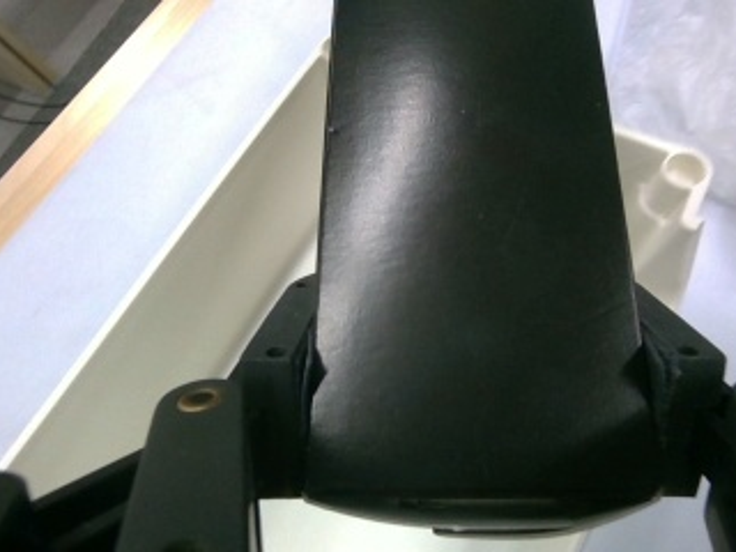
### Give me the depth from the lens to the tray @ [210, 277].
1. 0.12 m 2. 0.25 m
2. 0.25 m

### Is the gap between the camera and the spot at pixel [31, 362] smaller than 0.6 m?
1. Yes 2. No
1. Yes

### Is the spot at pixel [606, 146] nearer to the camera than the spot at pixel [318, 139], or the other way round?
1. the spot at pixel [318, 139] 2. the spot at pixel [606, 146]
2. the spot at pixel [606, 146]

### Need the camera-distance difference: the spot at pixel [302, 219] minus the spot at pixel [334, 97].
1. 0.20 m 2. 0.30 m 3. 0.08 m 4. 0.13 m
1. 0.20 m

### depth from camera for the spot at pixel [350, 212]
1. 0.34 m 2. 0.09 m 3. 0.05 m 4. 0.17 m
2. 0.09 m

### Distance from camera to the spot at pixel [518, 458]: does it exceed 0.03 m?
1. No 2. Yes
2. Yes

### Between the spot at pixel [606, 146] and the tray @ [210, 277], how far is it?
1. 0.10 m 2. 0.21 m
2. 0.21 m

